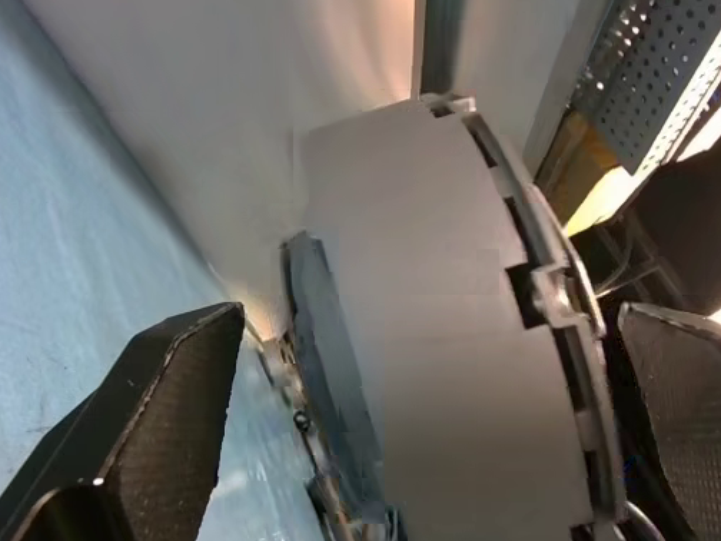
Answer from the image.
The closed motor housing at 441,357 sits 0.084 m from the camera.
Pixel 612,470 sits 0.087 m from the camera.
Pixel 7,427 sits 0.215 m from the camera.
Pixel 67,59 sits 0.576 m from the camera.
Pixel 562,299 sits 0.084 m from the camera.
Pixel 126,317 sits 0.414 m from the camera.
